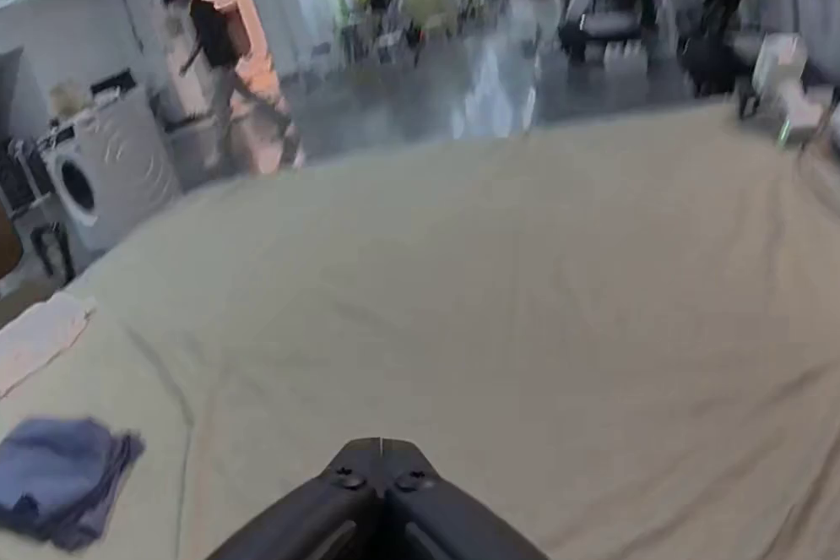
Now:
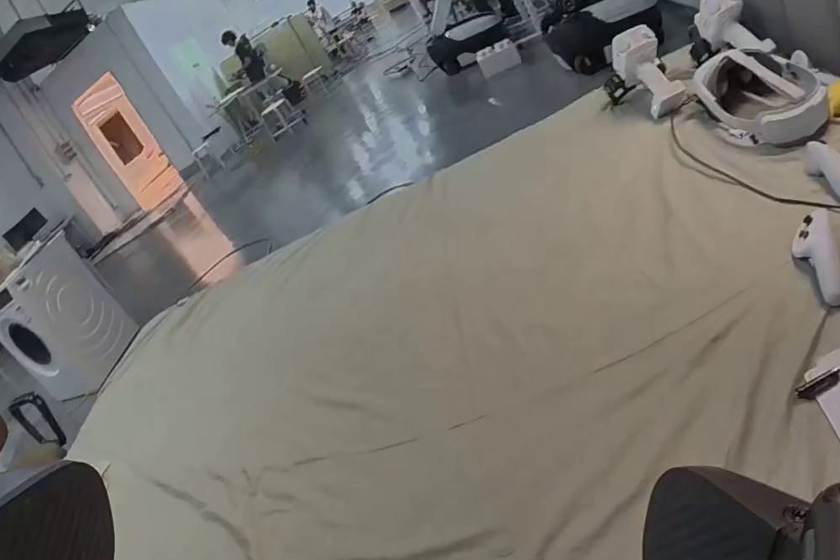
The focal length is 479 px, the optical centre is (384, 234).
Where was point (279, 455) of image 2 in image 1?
[267, 345]
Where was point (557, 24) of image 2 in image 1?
[695, 43]
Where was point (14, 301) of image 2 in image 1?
[75, 139]
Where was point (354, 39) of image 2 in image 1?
[487, 7]
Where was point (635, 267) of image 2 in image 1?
[731, 273]
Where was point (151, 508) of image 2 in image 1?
[114, 357]
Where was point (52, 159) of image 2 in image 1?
[160, 29]
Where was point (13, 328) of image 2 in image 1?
[66, 166]
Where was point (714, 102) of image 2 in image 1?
out of view
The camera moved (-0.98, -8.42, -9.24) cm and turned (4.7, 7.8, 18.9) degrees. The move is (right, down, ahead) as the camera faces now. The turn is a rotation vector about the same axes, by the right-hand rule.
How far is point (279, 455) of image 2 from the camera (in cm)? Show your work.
Match in image 1: (267, 345)
Lens distortion: too large to triangulate
Depth by eye: about 66.7 cm
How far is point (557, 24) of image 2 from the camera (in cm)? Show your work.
Match in image 1: (695, 43)
Lens distortion: too large to triangulate
Depth by eye: about 250.6 cm
